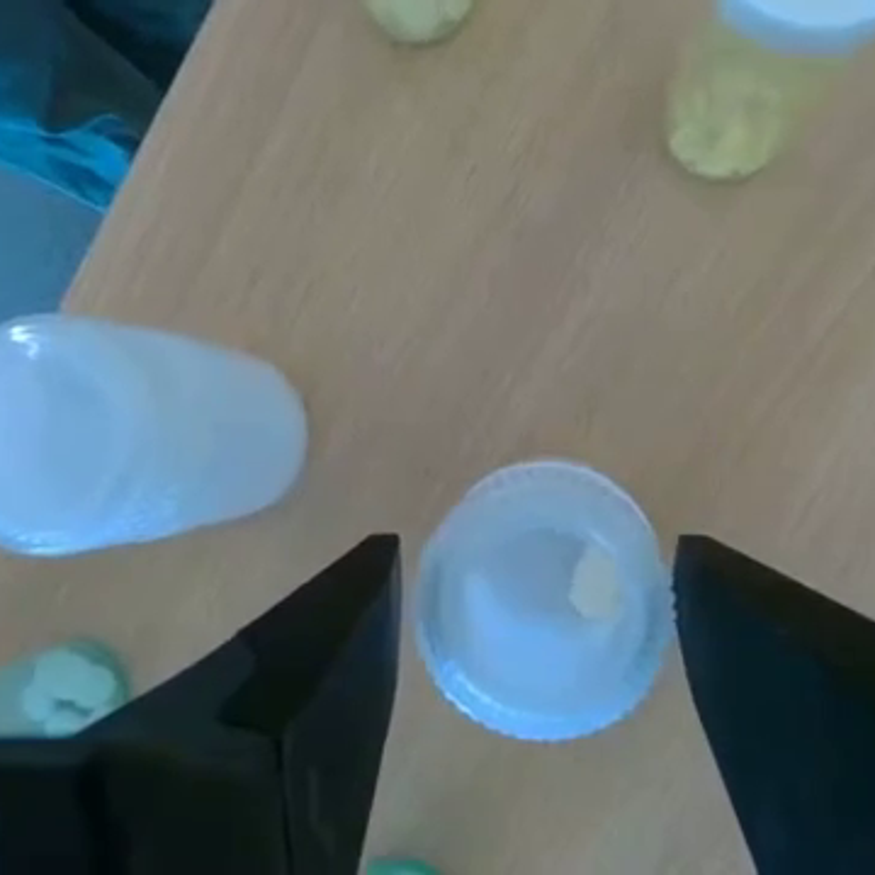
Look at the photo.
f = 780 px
Is the pale yellow bottle at (752, 98) rightward of where the gripper currently is? -> Yes
How deep is the pale yellow bottle at (752, 98) relative to the fingertips, in the gripper's pointing direction, in cm? Leave out the unit. -> 5.8
In the wrist camera's image, what's the vertical gap between the pale yellow bottle at (752, 98) and the gripper's pointing direction, in cm? Leave out the unit. Use signs: + is down. -> -6.2
